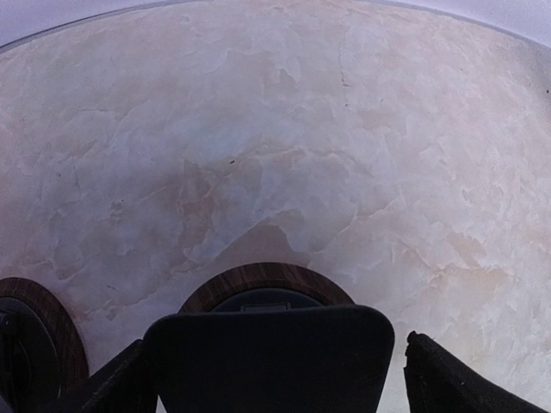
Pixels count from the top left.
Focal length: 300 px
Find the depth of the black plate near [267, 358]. 6.7 centimeters, roughly.
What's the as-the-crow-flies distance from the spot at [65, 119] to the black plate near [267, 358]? Straight line: 18.5 centimeters.
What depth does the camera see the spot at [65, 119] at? 15.7 centimeters, roughly.
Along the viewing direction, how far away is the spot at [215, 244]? Looks like 13.9 centimeters.
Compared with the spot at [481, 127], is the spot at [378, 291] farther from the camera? no
